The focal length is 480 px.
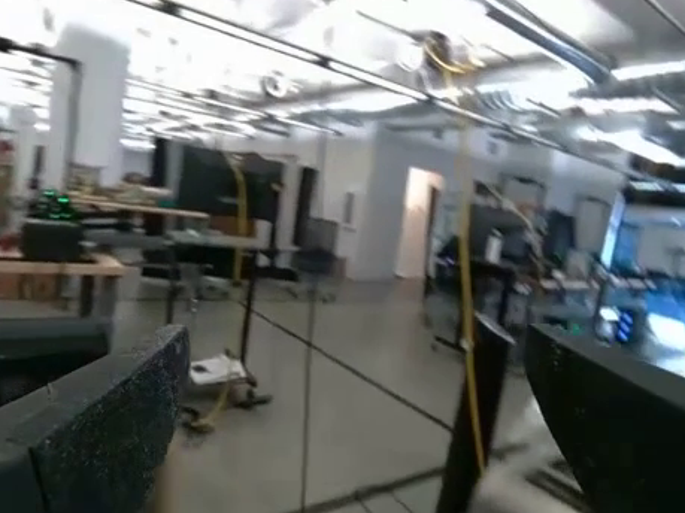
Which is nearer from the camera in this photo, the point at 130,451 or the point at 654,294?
the point at 130,451

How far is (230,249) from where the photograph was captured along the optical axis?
2728mm

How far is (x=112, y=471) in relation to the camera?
0.234 feet

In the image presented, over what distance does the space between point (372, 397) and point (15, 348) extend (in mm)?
2004

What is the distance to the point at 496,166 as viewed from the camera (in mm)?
5436

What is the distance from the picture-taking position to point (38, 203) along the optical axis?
2422 mm

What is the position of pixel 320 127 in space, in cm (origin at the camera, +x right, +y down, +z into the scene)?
(-26.1, -146.9, 553.8)

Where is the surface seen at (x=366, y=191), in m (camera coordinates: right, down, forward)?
(0.275, -0.764, 5.751)

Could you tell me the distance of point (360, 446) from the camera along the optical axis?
8.134 ft

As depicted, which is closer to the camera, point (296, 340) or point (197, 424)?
point (197, 424)

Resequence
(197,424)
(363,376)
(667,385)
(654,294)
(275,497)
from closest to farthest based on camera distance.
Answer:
(667,385) < (275,497) < (197,424) < (363,376) < (654,294)

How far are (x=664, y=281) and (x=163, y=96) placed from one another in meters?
5.075

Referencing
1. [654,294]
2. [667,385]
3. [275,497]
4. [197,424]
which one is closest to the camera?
[667,385]

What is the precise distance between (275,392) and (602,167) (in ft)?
13.483

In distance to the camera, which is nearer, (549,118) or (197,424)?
(197,424)

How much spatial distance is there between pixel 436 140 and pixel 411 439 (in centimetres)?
401.5

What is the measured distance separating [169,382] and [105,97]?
4.178 meters

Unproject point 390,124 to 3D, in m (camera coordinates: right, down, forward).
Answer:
(0.549, -1.534, 5.676)

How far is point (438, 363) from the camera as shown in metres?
3.894

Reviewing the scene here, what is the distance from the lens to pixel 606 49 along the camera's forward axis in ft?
13.495

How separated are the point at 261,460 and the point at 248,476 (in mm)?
150

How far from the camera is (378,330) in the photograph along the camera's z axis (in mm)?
4590

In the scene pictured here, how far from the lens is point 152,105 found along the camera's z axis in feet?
15.233
